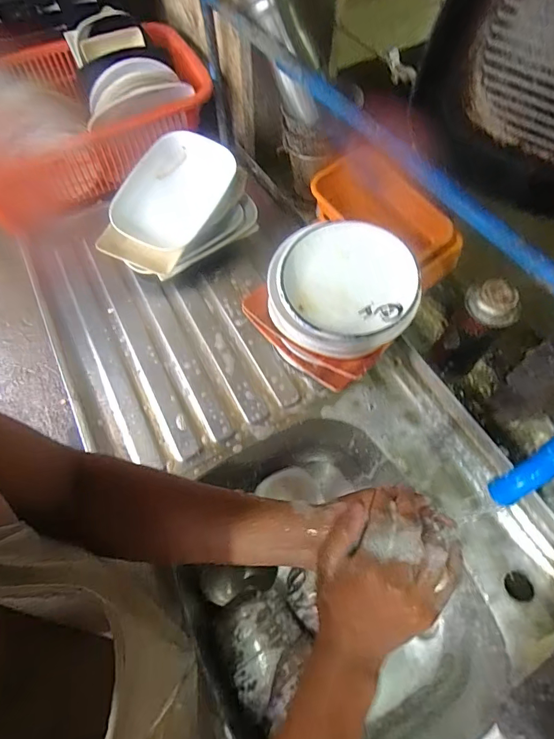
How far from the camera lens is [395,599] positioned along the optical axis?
1.240 feet

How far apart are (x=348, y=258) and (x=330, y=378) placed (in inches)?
6.61

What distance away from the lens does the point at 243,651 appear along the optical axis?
54.4cm

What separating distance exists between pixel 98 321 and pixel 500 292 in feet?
1.996

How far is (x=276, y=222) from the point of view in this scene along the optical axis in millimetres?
815

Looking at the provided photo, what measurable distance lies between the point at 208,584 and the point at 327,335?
15.50 inches

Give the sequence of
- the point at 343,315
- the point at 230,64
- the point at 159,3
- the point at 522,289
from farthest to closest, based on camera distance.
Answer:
1. the point at 159,3
2. the point at 230,64
3. the point at 522,289
4. the point at 343,315

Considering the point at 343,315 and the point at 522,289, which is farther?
the point at 522,289

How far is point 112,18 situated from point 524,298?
89.4cm

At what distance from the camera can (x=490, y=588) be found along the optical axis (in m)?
0.546

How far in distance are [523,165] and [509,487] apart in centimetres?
33.6

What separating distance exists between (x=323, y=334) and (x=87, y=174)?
606 mm

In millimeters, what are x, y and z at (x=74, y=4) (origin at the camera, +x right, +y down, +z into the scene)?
(-411, -741, 781)

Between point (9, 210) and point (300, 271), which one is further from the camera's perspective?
point (9, 210)

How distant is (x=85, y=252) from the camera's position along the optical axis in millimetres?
762

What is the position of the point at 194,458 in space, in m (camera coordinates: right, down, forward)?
(-0.121, 0.127, 0.616)

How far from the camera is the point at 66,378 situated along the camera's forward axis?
2.181 ft

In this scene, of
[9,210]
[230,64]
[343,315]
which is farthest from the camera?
[9,210]

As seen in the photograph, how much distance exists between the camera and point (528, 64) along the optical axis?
1.225ft

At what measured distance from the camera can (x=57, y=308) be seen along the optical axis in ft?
2.302

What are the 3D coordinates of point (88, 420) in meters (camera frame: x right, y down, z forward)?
(-0.287, 0.076, 0.631)

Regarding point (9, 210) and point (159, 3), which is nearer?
point (159, 3)

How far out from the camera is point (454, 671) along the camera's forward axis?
61.0 centimetres
